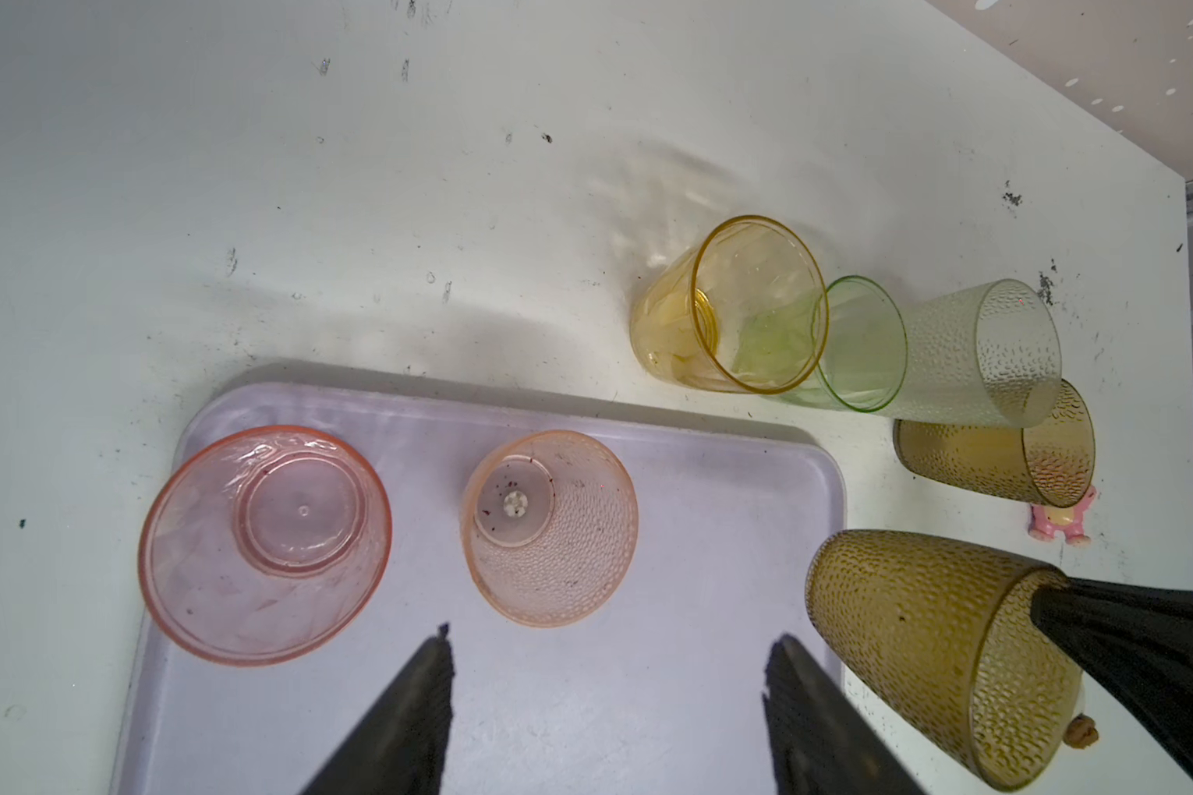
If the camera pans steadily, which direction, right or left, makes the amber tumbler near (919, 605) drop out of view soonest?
left

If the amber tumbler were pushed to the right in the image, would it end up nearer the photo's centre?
no

